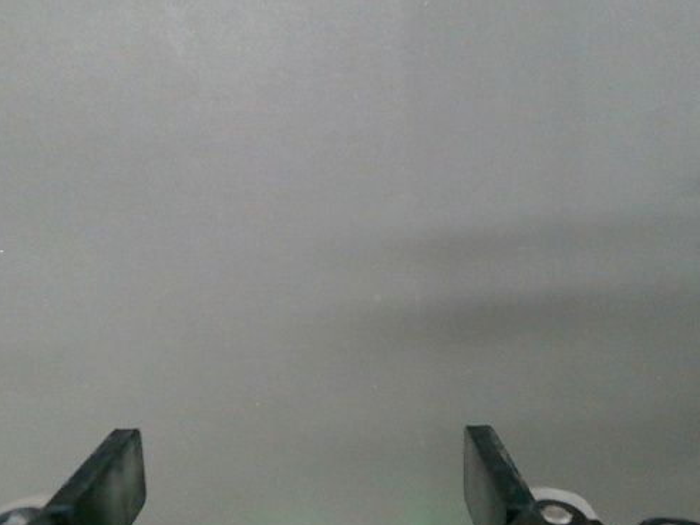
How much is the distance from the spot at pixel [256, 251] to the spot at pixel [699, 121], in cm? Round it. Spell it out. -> Forty-five centimetres.
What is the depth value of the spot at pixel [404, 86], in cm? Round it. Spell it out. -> Fifty-two centimetres.
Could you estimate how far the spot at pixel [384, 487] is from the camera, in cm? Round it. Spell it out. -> Sixty-five centimetres.
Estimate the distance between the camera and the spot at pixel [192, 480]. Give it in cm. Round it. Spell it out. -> Sixty-five centimetres.
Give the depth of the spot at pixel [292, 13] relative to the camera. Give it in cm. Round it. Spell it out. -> Fifty-one centimetres.
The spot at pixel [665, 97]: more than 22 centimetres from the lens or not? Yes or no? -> Yes.
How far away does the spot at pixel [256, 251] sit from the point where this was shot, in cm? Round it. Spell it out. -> Fifty-seven centimetres.
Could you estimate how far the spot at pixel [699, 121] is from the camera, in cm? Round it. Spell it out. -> Fifty-three centimetres.
